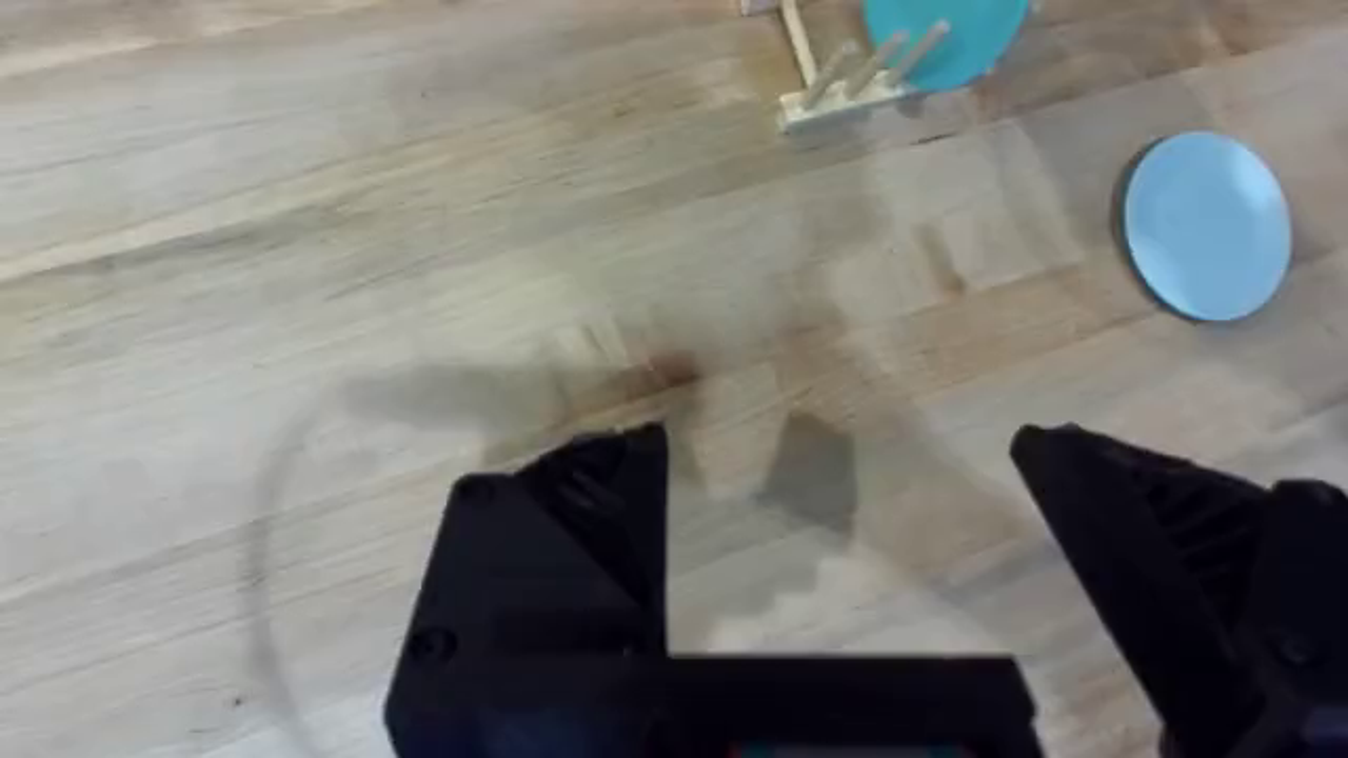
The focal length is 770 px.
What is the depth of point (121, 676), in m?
0.340
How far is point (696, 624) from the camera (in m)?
0.390
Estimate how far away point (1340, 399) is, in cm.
47.4
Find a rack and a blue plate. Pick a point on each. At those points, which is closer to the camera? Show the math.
Rack: at (843, 89), depth ≈ 41.1 cm
Blue plate: at (1205, 224), depth ≈ 45.9 cm
Comparison: 41.1 < 45.9
Closer: rack
